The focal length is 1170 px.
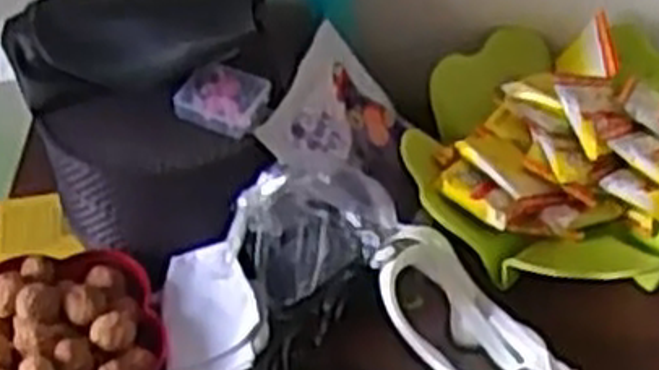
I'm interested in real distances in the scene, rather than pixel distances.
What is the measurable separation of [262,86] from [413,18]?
246 mm

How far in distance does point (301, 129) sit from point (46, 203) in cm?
28.0

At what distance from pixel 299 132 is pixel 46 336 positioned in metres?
0.27

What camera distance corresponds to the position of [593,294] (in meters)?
0.99

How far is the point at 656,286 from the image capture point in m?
0.98

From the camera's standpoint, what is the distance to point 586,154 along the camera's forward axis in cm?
98.5

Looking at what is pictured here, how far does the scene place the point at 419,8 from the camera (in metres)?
1.15

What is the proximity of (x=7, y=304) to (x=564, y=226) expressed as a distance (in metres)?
0.47

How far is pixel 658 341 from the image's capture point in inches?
37.94

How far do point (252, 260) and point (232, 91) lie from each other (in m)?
0.14

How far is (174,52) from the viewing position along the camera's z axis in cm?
98.6

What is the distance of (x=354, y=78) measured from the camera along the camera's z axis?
1085mm

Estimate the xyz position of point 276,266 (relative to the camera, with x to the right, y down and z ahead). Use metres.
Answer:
(-0.045, 0.071, 1.017)

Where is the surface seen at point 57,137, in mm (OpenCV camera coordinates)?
(-226, -39, 992)

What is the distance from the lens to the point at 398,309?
959 mm

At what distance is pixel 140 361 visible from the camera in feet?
3.05

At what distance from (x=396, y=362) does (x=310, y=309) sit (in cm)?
8.9

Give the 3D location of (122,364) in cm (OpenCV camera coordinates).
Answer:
(-16.2, 14.1, 92.1)
